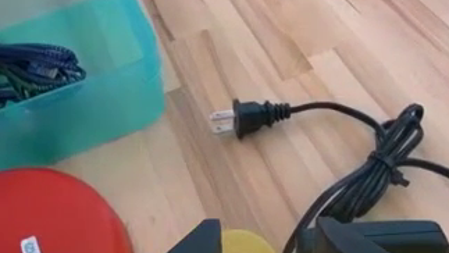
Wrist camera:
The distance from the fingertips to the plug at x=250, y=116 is 19.4 cm.
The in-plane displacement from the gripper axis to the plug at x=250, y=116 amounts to 0.5 cm to the right and 2.2 cm down.
